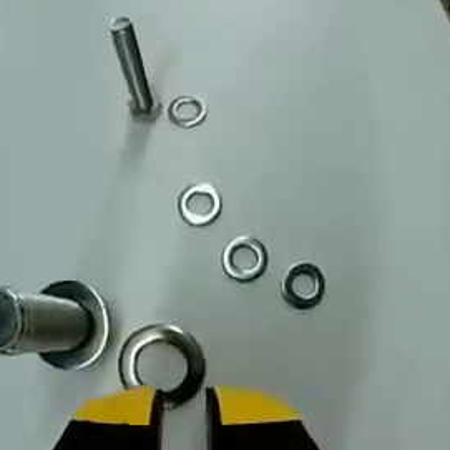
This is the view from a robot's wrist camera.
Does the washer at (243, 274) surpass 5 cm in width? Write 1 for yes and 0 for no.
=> 0
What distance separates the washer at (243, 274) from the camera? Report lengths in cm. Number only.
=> 14.7
